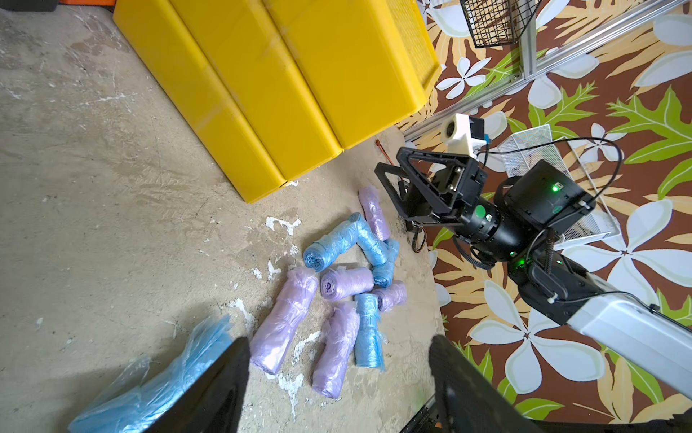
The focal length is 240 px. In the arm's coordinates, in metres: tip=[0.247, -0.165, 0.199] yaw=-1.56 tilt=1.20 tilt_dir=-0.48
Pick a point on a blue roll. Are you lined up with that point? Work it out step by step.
Blue roll: at (157, 378)
Where the gripper would land if it went straight down: (165, 351)
Offset right in the picture ≈ -0.009 m
Offset up in the picture ≈ -0.016 m
Picture right, in the arm's axes = (cos(yaw), sin(yaw)) = (cos(-1.56), sin(-1.56)) = (0.011, -1.000)
Picture up, in the arm's axes = (-sin(yaw), cos(yaw)) = (1.000, 0.011)
Move = offset right × picture right + offset up × picture up = -0.009 × (0.011, -1.000) + (-0.016) × (1.000, 0.011) = (-0.016, 0.009) m
Target = tip + move = (0.247, -0.165) + (-0.016, 0.009) = (0.231, -0.156) m
Length of the move = √((-0.016)² + 0.009²) = 0.018 m
Lined up (within 0.02 m)? 0.018 < 0.02, so yes
